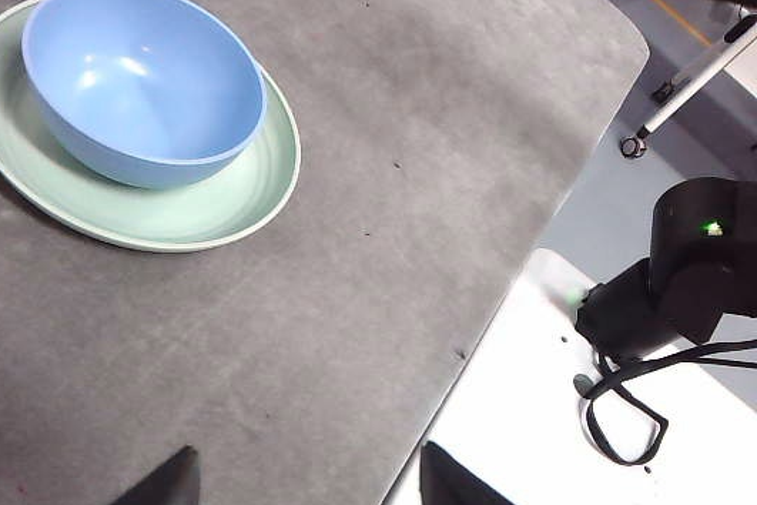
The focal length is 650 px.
In image space from the wrist cam, does the gripper go up or down toward the bowl at pixel (x=141, y=82)?
Move up in the image.
Estimate the left/right move needed to align the gripper with the bowl at pixel (x=141, y=82).
From here, 111 millimeters to the left.
Please estimate how far the bowl at pixel (x=141, y=82) lies ahead of the gripper tips along its pointing axis.
341 millimeters from the fingertips.
